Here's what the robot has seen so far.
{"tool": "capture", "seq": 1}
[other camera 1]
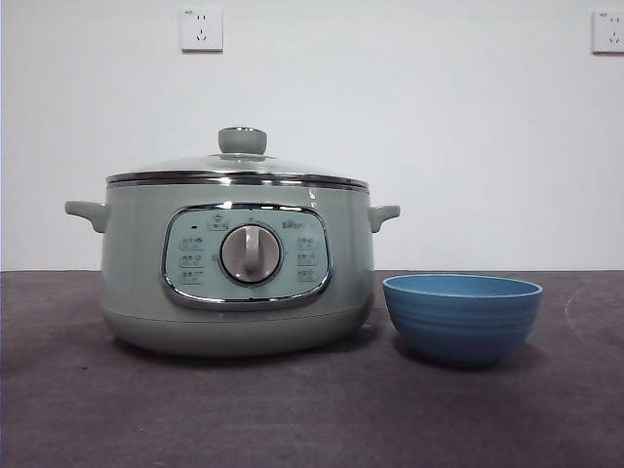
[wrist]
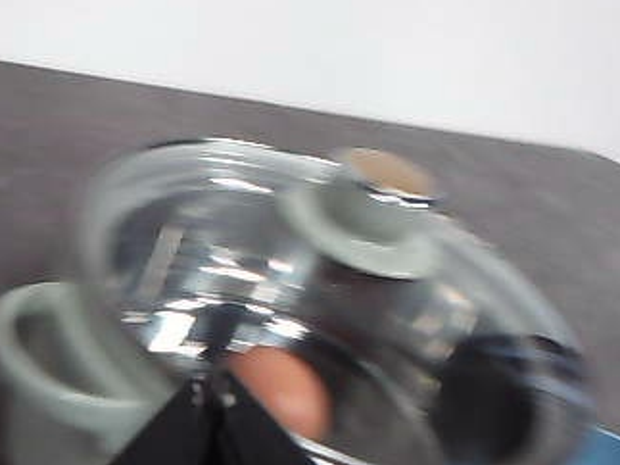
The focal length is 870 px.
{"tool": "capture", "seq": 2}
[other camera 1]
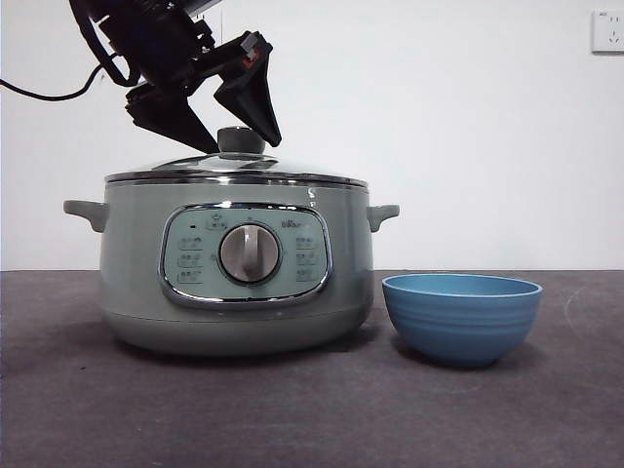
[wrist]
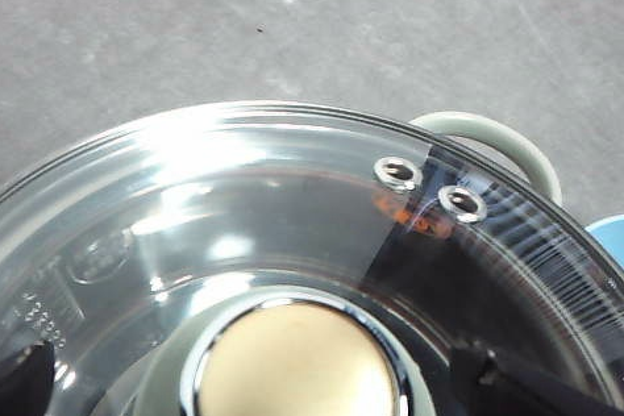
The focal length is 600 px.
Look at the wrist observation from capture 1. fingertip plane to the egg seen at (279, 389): 9.8 inches
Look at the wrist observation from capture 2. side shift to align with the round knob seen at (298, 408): right 0.3 inches
